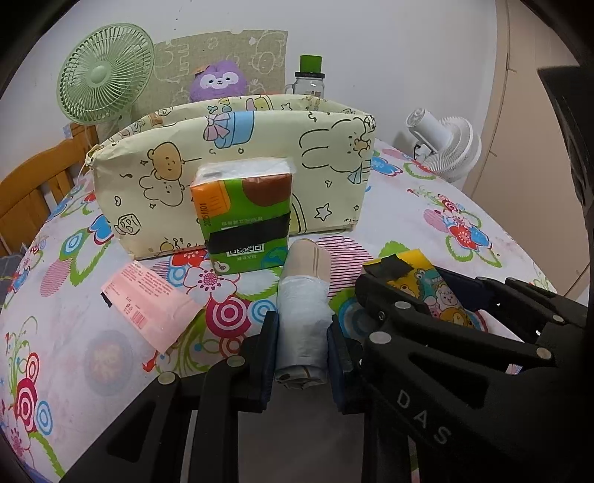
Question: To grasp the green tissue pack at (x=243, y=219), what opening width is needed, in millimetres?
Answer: 52 mm

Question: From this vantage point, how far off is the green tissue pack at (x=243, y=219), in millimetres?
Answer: 119 mm

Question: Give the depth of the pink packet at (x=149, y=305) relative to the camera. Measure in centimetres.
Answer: 11.6 cm

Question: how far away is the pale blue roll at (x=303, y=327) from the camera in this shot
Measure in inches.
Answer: 4.0 in

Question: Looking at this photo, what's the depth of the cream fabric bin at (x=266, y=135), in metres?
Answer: 0.114 m

